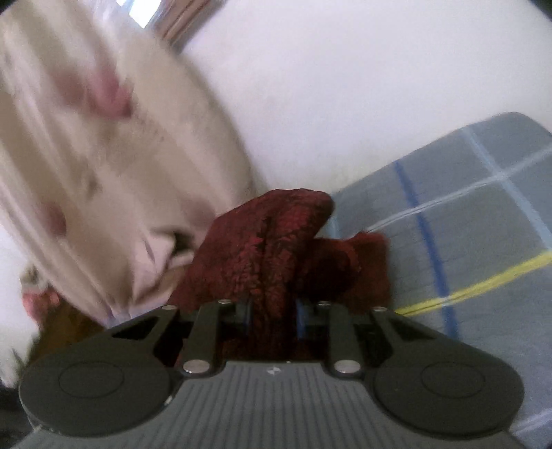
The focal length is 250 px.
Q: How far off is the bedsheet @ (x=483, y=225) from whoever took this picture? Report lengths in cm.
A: 16.2 cm.
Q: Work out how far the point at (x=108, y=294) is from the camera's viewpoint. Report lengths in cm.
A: 61.4 cm.
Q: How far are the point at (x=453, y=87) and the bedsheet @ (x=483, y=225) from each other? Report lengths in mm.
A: 184 mm.
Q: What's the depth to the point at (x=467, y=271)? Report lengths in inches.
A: 5.9 in.
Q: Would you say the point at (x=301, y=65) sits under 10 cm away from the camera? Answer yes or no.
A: No.
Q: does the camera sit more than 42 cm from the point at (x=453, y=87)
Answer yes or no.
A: No.
